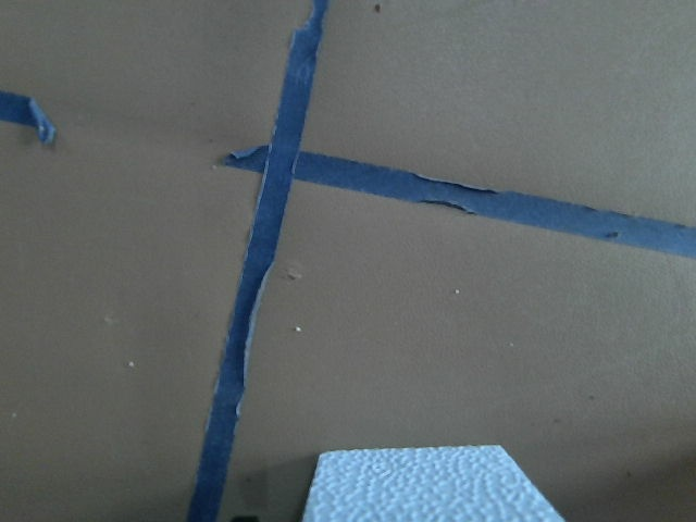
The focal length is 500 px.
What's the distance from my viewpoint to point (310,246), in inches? 6.6 in
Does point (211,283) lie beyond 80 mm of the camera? Yes
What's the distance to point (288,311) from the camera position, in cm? 16.8 cm
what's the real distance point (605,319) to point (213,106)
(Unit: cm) 14.9 cm
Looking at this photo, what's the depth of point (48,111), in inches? 6.8 in
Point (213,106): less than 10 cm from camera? No
